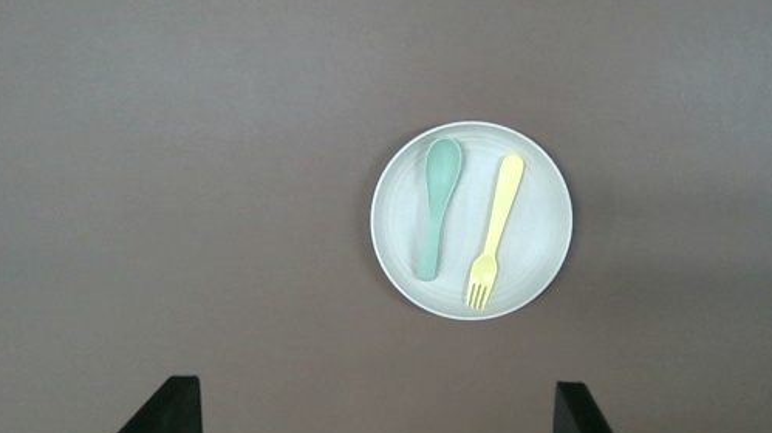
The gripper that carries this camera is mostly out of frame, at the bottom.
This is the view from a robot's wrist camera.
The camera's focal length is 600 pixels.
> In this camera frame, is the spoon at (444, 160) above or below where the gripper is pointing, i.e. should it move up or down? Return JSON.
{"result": "up"}
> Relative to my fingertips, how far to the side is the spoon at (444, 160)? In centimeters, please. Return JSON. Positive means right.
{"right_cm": 3.8}
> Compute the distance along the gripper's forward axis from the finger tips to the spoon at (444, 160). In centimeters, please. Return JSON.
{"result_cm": 44.1}
